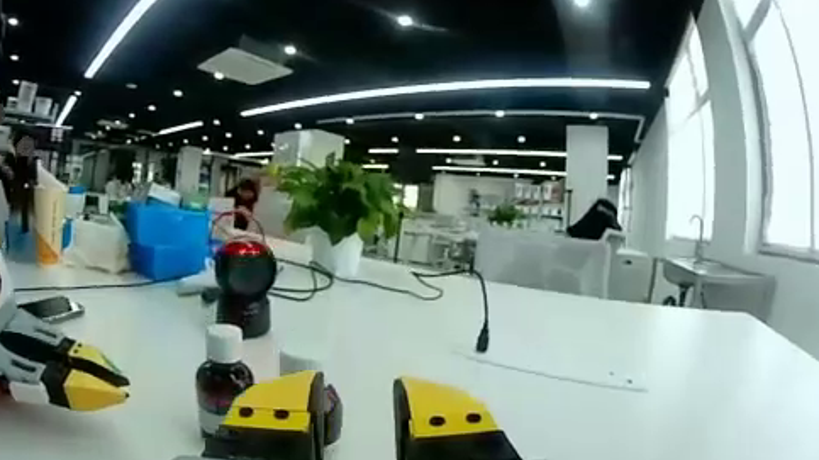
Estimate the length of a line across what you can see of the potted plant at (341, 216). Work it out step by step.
Real span ~ 30.0 cm
Edges: (288, 227), (399, 205)
Span in the image = sqrt((399 - 288)**2 + (227 - 205)**2) = 113 px
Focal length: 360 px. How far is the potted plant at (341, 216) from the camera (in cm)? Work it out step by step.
Distance from the camera = focal length * real span / span in the image = 360 * 30.0 / 113 = 95.6 cm
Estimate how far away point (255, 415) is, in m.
0.074
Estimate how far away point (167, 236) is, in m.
0.645
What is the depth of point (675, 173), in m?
2.755
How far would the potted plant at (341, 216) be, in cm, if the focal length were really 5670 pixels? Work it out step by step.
Distance from the camera = focal length * real span / span in the image = 5670 * 30.0 / 113 = 1505.3 cm
